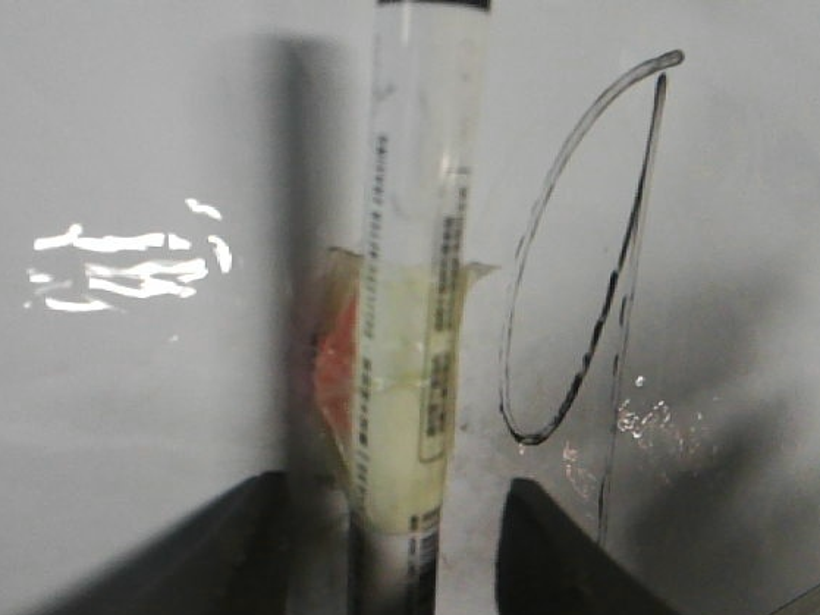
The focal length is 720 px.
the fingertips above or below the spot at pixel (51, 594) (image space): above
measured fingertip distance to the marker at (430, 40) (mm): 73
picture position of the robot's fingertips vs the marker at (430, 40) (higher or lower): lower
